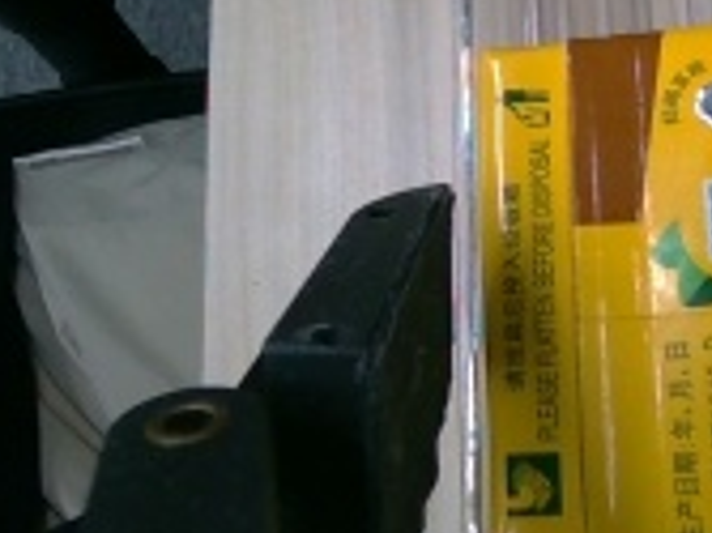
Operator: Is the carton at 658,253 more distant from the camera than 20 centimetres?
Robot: no
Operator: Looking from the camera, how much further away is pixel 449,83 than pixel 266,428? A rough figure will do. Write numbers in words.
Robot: seventeen centimetres
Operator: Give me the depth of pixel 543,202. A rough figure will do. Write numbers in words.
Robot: eleven centimetres
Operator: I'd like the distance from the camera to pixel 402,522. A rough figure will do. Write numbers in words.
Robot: eight centimetres
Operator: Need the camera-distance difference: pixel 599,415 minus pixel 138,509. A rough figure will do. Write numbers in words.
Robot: four centimetres
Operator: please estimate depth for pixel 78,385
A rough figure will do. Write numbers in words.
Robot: thirty-six centimetres
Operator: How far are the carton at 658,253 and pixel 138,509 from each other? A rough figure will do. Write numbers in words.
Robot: six centimetres
